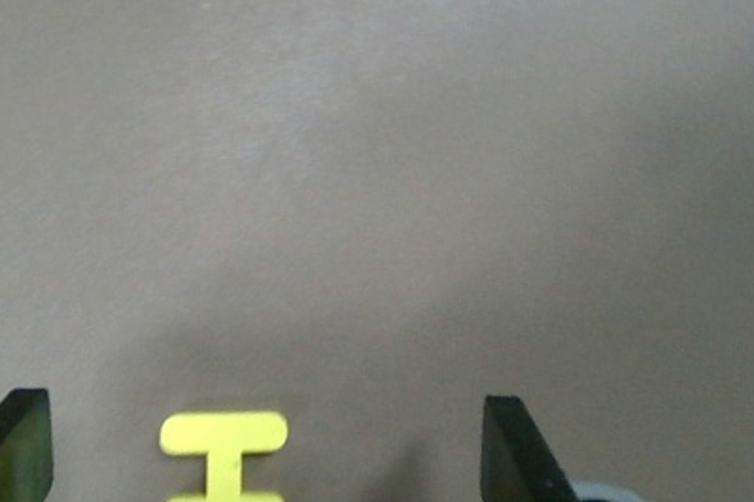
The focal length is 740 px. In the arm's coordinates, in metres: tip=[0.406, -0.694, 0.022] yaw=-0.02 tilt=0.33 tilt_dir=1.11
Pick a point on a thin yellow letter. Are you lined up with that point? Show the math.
Thin yellow letter: pixel (225, 476)
Spot straight below the gripper: (261, 418)
Error right in the picture: about -0.010 m
Error up in the picture: about -0.013 m
Picture right, in the arm's axes = (cos(yaw), sin(yaw)) = (cos(-0.02), sin(-0.02)) = (1.000, -0.020)
Picture up, in the arm's axes = (-sin(yaw), cos(yaw)) = (0.020, 1.000)
Move = error right * picture right + error up * picture up = -0.010 * (1.000, -0.020) + (-0.013) * (0.020, 1.000) = (-0.010, -0.013) m
New position = tip + move = (0.406, -0.694) + (-0.010, -0.013) = (0.396, -0.707) m
Length of the move = sqrt((-0.010)^2 + (-0.013)^2) = 0.016 m
Lined up (within 0.02 m)? 0.016 < 0.02, so yes
